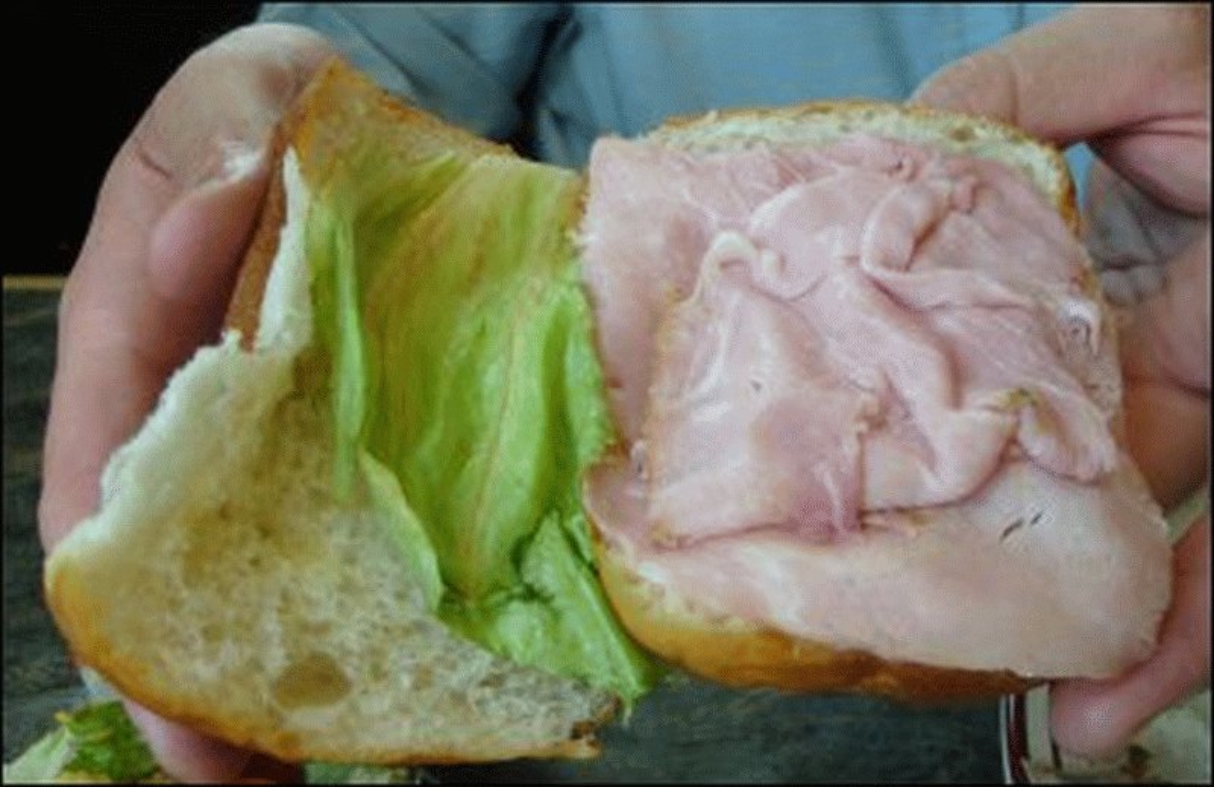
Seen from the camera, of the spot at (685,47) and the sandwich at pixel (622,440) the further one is the spot at (685,47).
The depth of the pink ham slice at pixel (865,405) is 0.482 metres.
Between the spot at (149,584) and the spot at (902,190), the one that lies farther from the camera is the spot at (902,190).
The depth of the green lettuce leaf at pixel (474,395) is 0.475 metres.
